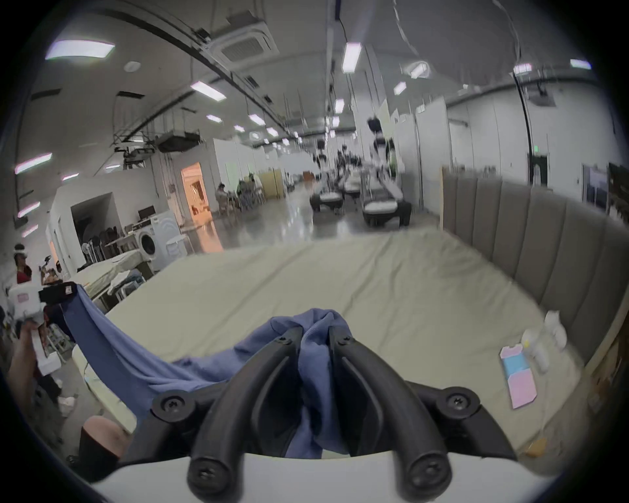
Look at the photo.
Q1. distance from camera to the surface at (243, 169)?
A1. 740 cm

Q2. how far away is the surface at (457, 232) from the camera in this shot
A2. 84 cm

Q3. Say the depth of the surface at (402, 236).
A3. 100 cm

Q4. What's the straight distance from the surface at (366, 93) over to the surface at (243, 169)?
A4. 586 cm

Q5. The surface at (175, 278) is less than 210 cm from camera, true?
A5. Yes

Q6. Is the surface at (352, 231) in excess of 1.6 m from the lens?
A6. Yes

